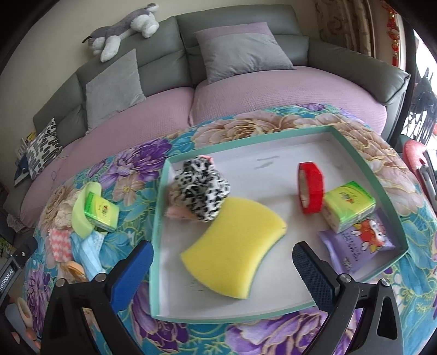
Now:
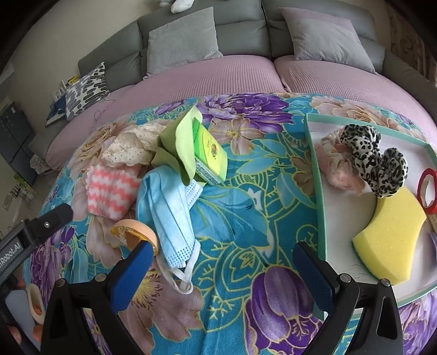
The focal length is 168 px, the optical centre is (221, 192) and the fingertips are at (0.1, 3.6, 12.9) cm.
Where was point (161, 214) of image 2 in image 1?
[82, 256]
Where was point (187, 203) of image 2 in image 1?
[95, 247]
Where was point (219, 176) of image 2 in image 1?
[111, 226]
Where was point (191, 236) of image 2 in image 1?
[99, 266]
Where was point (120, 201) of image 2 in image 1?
[68, 251]
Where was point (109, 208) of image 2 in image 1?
[63, 256]
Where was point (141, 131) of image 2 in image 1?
[71, 201]
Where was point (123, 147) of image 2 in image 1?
[65, 213]
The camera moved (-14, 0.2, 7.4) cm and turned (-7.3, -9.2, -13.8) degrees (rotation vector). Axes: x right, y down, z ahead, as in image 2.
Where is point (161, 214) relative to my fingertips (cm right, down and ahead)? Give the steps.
Same point in image 1: (82, 256)
Lens distortion: too large to triangulate
Estimated depth ≈ 13.9 cm
Right of the camera ≈ -5.2 cm
Down from the camera ≈ 1.9 cm
From the fingertips = (right, down, depth) − fingertips = (-5.2, 1.9, 13.9) − (0.1, 3.6, 12.9) = (-5.3, -1.7, 1.0) cm
Would closing now pinch that exact spot? no
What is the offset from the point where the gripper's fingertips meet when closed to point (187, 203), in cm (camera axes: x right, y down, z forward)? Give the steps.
Same point in image 1: (95, 247)
Lens distortion: too large to triangulate
Estimated depth ≈ 15.5 cm
Right of the camera = (x − centre x) × depth ÷ focal length = (187 − 221) × 15.5 ÷ 168 = -3.1 cm
Down from the camera = (y − centre y) × depth ÷ focal length = (203 − 192) × 15.5 ÷ 168 = 1.0 cm
From the fingertips = (right, down, depth) − fingertips = (-3.1, 1.0, 15.5) − (0.1, 3.6, 12.9) = (-3.2, -2.6, 2.6) cm
Would closing now pinch that exact spot? no
